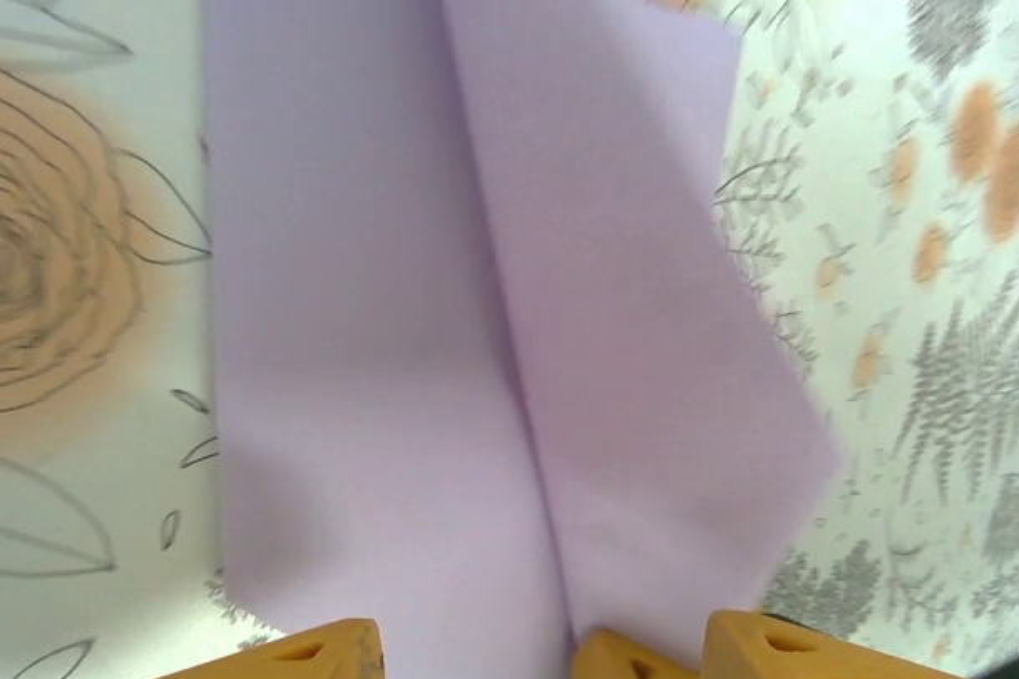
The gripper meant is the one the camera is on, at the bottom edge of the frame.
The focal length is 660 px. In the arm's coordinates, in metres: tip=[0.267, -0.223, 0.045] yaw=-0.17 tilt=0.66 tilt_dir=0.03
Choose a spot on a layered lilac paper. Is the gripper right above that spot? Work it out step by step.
Layered lilac paper: pixel (519, 425)
Spot straight below the gripper: (421, 543)
Gap right in the image ≈ 0.022 m
Gap up in the image ≈ 0.017 m
Image right, in the arm's axes = (cos(yaw), sin(yaw)) = (cos(-0.17), sin(-0.17)) = (0.986, -0.169)
Image up, in the arm's axes = (-sin(yaw), cos(yaw)) = (0.169, 0.986)
Move = gap right × image right + gap up × image up = 0.022 × (0.986, -0.169) + 0.017 × (0.169, 0.986) = (0.025, 0.013) m
Target = tip + move = (0.267, -0.223) + (0.025, 0.013) = (0.292, -0.210) m
Length of the move = √(0.025² + 0.013²) = 0.028 m
Lined up (within 0.02 m)? 0.028 ≥ 0.02, so no
